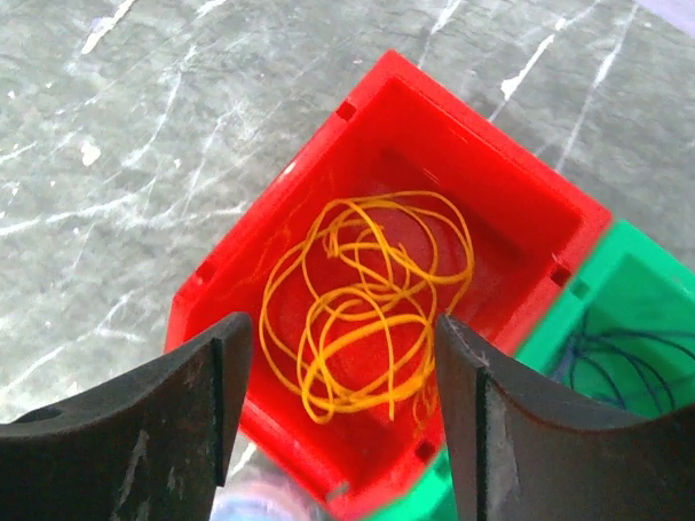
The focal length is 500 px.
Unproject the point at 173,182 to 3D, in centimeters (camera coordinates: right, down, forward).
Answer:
(-10.1, -4.5, 29.3)

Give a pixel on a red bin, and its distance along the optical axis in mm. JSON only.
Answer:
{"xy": [246, 260], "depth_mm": 218}

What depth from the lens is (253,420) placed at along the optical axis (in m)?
0.232

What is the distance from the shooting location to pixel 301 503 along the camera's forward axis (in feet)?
0.738

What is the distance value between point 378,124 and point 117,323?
0.182m

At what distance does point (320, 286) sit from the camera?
10.95 inches

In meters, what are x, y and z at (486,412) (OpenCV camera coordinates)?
(0.025, 0.028, 0.089)

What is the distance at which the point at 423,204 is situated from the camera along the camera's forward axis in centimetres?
28.1

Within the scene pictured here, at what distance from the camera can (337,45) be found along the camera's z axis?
0.986ft

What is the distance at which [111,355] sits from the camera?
0.919 ft

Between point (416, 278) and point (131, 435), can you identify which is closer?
point (131, 435)

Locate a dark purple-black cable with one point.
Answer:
[638, 355]

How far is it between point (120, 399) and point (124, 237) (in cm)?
22.6

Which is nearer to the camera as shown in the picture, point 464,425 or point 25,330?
point 464,425

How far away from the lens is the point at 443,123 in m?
0.218

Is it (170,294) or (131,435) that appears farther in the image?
(170,294)

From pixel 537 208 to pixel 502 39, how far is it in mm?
133

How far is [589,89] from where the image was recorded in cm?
29.0

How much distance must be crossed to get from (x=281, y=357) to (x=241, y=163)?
115 mm

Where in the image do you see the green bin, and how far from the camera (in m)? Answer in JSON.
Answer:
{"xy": [669, 278], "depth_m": 0.195}
